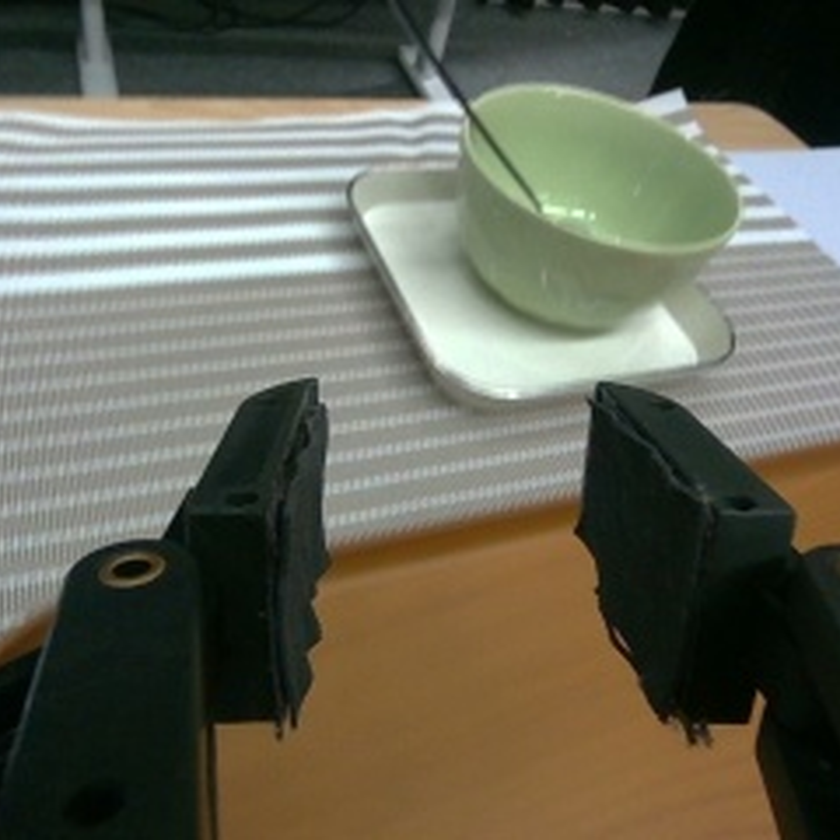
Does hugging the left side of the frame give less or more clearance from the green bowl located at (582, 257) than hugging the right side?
more
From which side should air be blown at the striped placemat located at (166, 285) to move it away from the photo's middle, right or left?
right
